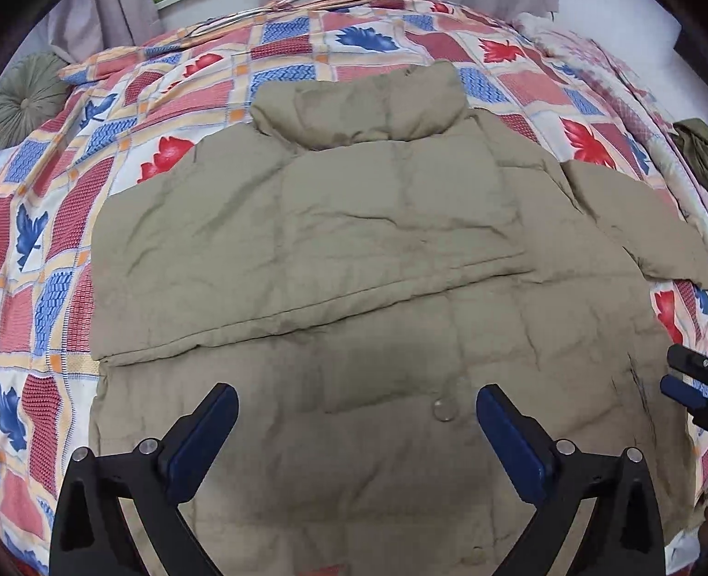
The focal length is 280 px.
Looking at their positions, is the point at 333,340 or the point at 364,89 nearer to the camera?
the point at 333,340

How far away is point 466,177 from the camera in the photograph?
214 millimetres

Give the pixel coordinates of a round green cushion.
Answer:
(18, 104)

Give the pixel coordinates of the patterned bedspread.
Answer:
(59, 246)

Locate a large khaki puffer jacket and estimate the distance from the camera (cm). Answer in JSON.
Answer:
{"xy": [380, 275], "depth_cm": 18.3}

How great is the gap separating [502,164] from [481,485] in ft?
0.89

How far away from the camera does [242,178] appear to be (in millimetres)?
210

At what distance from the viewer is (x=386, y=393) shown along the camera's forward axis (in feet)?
0.50

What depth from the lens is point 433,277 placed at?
0.18 m

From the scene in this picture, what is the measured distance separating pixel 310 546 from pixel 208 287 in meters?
0.17

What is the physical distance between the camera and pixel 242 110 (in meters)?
0.30

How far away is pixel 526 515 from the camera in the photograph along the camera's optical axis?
113mm

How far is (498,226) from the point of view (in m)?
0.20

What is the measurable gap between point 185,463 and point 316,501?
9.0cm

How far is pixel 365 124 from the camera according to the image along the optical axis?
238 millimetres

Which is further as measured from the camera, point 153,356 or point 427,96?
point 427,96

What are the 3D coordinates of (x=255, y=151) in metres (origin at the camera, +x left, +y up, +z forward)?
(0.091, 0.128, 0.232)

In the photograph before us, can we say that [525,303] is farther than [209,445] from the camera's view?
Yes

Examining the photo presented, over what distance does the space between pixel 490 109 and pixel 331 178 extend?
0.958ft

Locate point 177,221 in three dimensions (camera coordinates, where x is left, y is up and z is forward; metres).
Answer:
(0.137, 0.053, 0.187)
